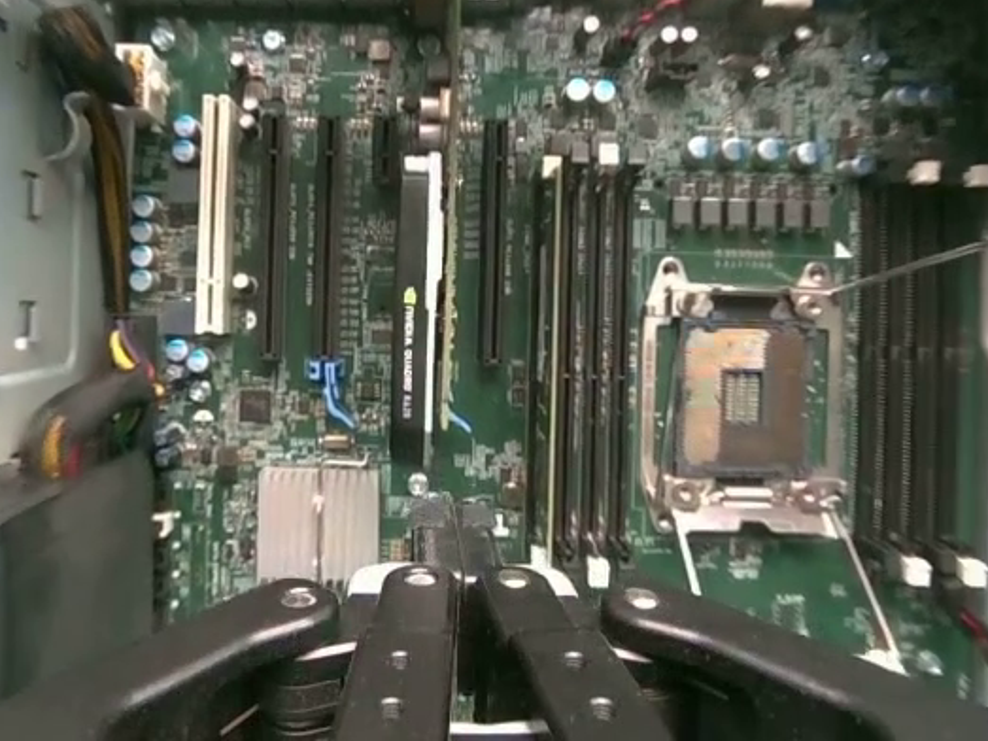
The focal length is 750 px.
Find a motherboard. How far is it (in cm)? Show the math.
Position in the image: (522, 267)
Edges: (137, 312), (973, 345)
Apparent size = √((973 − 137)² + (345 − 312)²) = 837 px
Real size ≈ 31.8 cm
Depth = focal length × real size ÷ apparent size = 750 × 31.8 ÷ 837 = 28.5 cm
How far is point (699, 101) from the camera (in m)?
0.283
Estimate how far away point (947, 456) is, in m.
0.279
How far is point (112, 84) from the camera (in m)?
0.224
